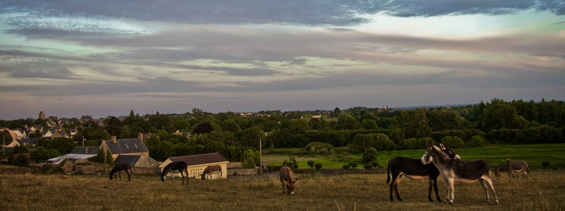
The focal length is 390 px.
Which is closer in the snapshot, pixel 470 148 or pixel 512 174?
pixel 512 174

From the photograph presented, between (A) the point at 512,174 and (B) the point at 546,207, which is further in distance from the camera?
(A) the point at 512,174

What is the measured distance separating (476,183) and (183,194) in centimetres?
1374

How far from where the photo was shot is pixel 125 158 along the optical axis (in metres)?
46.8

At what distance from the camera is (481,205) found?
40.8 ft

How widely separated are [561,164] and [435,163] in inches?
1672

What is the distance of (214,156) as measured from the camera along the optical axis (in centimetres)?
4531

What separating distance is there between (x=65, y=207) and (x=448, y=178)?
12301mm

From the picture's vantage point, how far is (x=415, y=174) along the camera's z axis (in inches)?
534

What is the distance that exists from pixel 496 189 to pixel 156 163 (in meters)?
42.1

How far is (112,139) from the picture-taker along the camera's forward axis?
51.7 metres

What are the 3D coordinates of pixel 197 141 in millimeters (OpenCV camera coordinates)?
(-16754, 7204, 77312)

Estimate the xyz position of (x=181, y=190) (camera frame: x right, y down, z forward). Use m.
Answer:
(-4.68, 3.92, 18.05)

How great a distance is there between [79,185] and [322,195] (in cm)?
1089

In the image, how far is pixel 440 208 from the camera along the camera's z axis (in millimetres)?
11875

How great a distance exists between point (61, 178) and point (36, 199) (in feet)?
26.3

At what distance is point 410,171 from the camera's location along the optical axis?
13578mm

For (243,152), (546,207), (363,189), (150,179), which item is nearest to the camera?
(546,207)

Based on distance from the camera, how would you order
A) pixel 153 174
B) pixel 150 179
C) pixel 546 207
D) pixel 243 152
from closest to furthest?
pixel 546 207 < pixel 150 179 < pixel 153 174 < pixel 243 152

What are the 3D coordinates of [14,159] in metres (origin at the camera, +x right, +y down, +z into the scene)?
(-31.98, 6.44, 46.56)

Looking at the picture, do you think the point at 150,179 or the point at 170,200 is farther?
the point at 150,179

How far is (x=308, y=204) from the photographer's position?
1341 cm

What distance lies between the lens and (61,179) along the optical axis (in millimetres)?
19906
